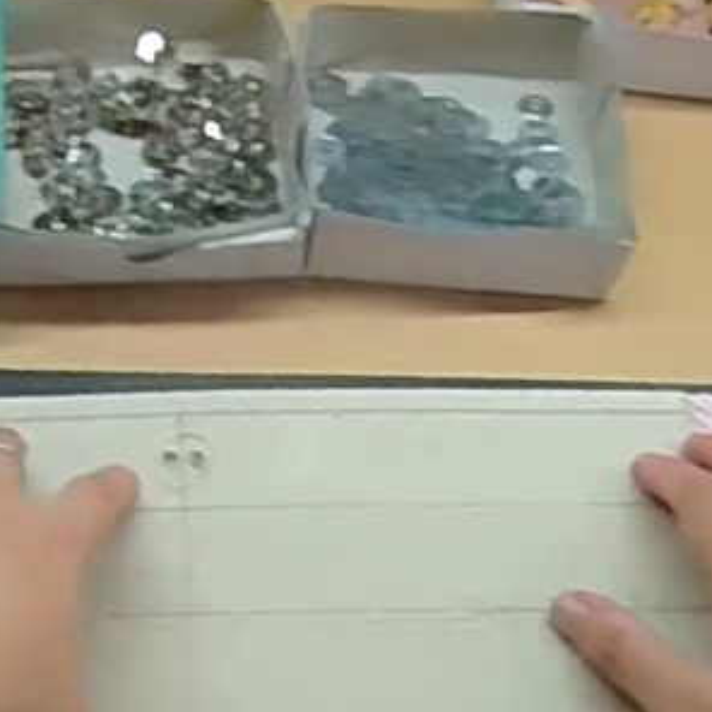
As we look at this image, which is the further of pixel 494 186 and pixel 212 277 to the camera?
pixel 494 186

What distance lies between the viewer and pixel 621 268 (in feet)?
1.908

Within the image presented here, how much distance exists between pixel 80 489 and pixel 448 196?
9.45 inches

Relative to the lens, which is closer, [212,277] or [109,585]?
[109,585]

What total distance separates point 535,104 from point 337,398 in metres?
0.201

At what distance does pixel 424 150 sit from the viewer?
0.616m

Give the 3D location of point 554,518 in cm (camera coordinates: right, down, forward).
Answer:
(6.7, 5.5, 48.0)

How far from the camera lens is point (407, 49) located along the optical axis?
639 millimetres

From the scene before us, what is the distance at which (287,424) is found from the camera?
49.2 centimetres

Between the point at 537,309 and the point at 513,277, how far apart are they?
0.058 feet

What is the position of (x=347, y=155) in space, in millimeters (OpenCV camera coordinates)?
(-4, -88, 608)

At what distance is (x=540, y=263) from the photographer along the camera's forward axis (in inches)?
22.77

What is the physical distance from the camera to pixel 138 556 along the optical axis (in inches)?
17.64

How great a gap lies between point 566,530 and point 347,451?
0.079 metres

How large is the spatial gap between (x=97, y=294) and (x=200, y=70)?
0.133 metres

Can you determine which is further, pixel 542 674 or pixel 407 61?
pixel 407 61

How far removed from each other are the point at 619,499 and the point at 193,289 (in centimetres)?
18.5

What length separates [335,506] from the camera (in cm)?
47.7

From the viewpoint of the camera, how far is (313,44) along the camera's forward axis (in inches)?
24.98

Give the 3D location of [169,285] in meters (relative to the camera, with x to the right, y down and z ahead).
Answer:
(-0.075, -0.029, 0.547)

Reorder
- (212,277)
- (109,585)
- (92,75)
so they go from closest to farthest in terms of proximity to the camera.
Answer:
(109,585) → (212,277) → (92,75)

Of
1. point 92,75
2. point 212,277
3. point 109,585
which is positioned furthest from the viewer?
point 92,75

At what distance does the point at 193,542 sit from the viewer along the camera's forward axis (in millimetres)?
458
